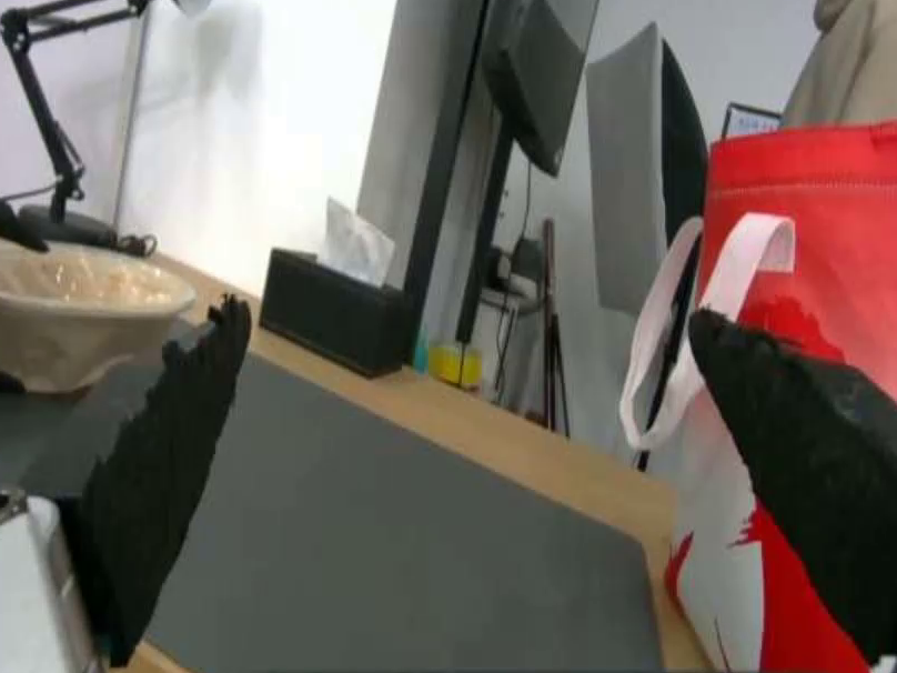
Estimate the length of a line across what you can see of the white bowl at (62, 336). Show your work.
Real size ≈ 12.8 cm
Edge pixels: (62, 244), (62, 391)
Size in pixels = 391 - 244 = 147 px
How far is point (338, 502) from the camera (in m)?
0.449
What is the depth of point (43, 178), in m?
1.143
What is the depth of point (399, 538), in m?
0.434
